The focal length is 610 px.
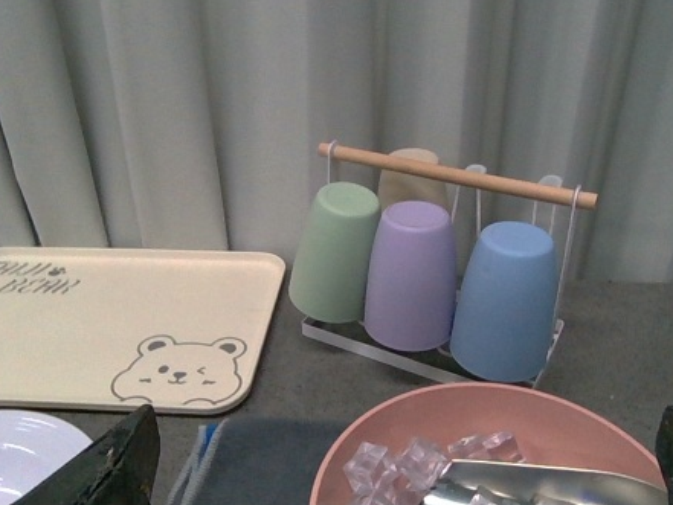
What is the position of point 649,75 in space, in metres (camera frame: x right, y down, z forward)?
(0.325, -0.184, 0.633)

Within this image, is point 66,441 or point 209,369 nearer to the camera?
point 66,441

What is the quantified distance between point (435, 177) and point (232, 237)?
29.8 centimetres

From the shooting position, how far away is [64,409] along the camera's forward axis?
20.42 inches

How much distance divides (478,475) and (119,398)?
330mm

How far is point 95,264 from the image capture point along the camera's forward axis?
2.410 feet

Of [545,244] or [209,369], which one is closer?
[545,244]

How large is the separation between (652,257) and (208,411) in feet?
1.727

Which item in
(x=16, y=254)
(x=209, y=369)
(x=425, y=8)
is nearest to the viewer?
(x=209, y=369)

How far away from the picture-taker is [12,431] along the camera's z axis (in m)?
0.452

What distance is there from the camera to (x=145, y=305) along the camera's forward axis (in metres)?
0.655

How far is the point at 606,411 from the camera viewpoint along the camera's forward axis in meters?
0.507

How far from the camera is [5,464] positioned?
43.9cm

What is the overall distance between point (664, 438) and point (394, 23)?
1.942ft

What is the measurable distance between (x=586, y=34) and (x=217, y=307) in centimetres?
45.7

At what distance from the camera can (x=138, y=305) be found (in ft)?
2.151

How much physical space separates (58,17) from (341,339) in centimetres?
43.4

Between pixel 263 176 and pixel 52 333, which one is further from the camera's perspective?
pixel 263 176

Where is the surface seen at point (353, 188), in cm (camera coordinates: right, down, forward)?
(1.4, -5.4, 52.1)

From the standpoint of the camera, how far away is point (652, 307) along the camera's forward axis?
650 mm

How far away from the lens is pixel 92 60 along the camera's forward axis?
25.52 inches

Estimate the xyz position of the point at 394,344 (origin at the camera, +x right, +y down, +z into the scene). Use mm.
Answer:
(48, 76, 501)

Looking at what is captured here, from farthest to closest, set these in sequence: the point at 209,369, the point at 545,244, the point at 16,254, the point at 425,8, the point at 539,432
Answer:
the point at 16,254 > the point at 425,8 > the point at 209,369 > the point at 545,244 > the point at 539,432
